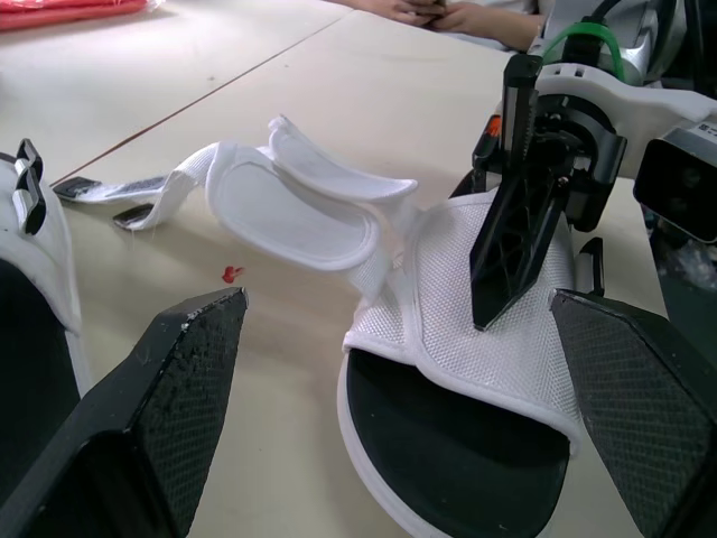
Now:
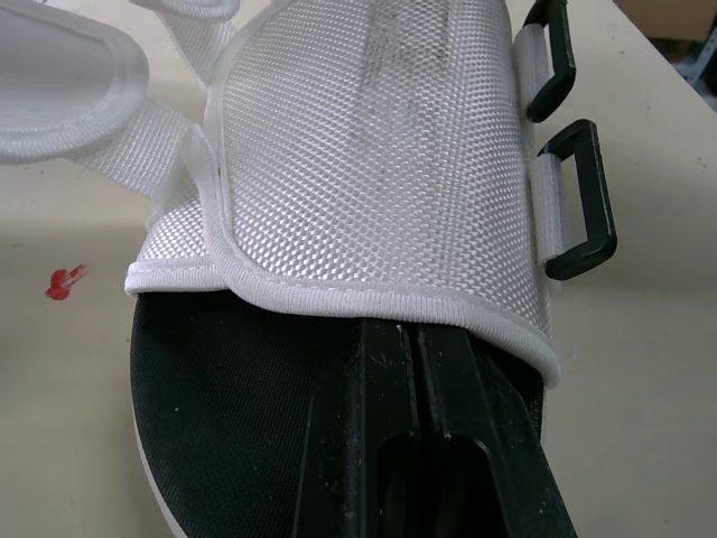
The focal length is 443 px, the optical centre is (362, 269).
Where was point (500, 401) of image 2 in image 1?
on the gripper
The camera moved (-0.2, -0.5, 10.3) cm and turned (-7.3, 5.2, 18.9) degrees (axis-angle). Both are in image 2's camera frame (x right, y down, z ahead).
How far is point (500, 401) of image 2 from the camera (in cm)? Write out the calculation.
In image 1: it moves with the camera, so can't triangulate
Estimated depth ≈ 6.5 cm
